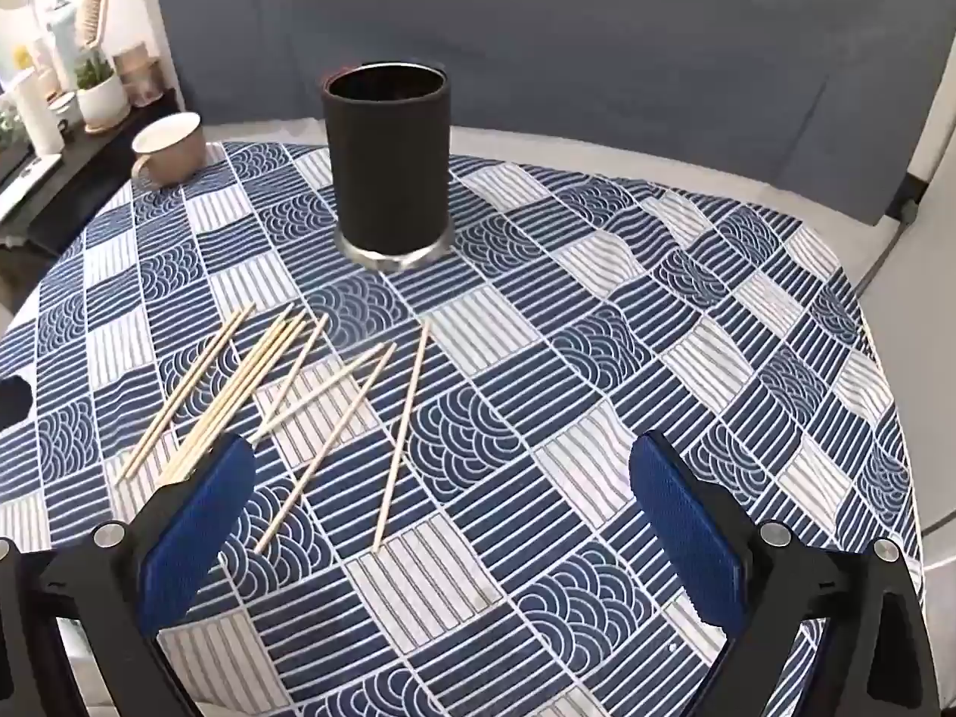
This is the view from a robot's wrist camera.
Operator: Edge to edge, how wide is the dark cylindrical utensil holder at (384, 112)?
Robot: In reality, the dark cylindrical utensil holder at (384, 112) is 98mm wide.
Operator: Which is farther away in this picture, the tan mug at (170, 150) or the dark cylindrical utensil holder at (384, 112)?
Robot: Looking at the tan mug at (170, 150) and the dark cylindrical utensil holder at (384, 112), the one further back is the tan mug.
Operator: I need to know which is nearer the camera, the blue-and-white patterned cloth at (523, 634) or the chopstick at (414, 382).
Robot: Between the blue-and-white patterned cloth at (523, 634) and the chopstick at (414, 382), the one more in the foreground is the blue-and-white patterned cloth.
